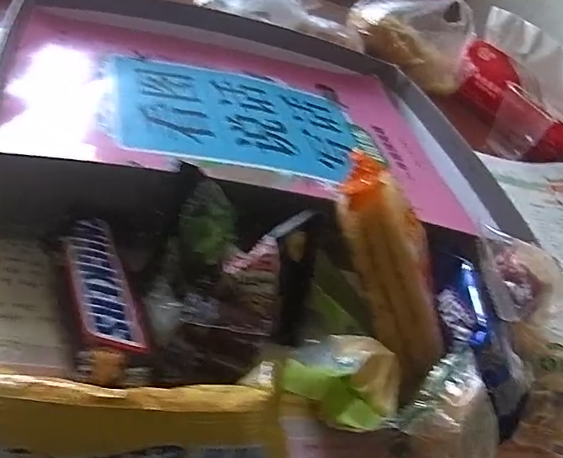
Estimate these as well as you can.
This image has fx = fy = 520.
the camera and the spot at pixel (x=112, y=271) more than 400 mm apart?
Answer: No.
Between the spot at pixel (x=373, y=327) and the spot at pixel (x=100, y=317), which is further from where the shot was taken?
Answer: The spot at pixel (x=373, y=327).
Is the spot at pixel (x=225, y=56) at less than 200 mm from the camera?
Answer: No.
What's the as-the-crow-flies distance from the spot at pixel (x=369, y=394) to the spot at pixel (x=373, y=327)?
Answer: Approx. 37 mm.
Is it the spot at pixel (x=502, y=251) or the spot at pixel (x=424, y=253) that's closer to the camera?
Answer: The spot at pixel (x=424, y=253).
